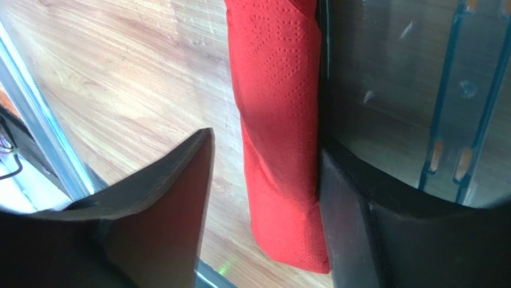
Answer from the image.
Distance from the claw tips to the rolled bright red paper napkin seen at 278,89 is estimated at 1.5 in.
